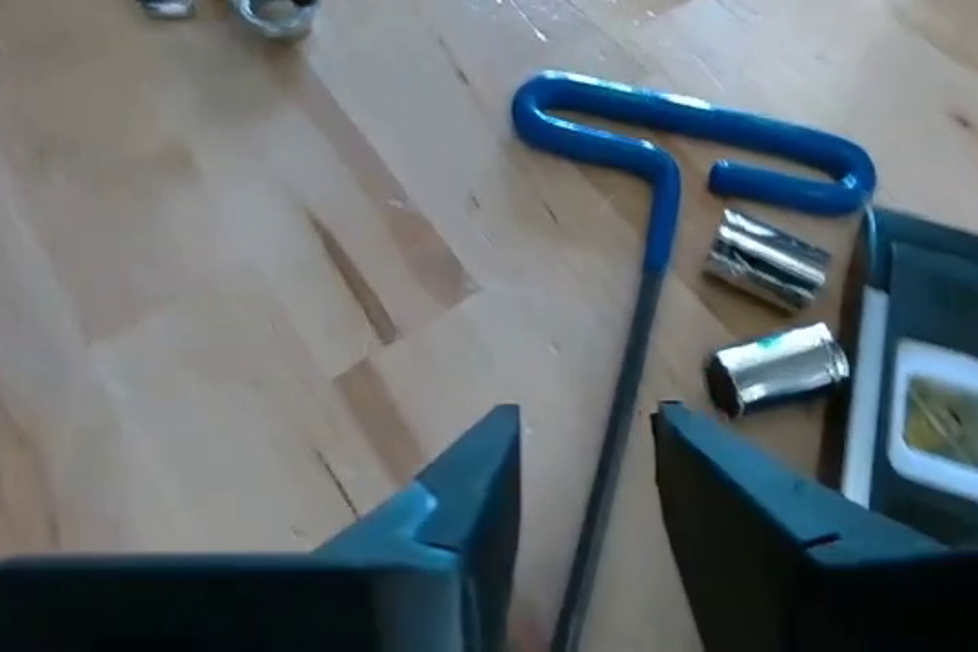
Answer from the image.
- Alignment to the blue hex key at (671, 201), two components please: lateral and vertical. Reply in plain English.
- Adjust 0.03 m right and 0.03 m up.
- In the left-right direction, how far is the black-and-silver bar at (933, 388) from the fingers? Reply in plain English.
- Estimate: 0.08 m right.
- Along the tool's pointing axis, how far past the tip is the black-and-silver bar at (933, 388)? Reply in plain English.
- Close to 0.02 m.
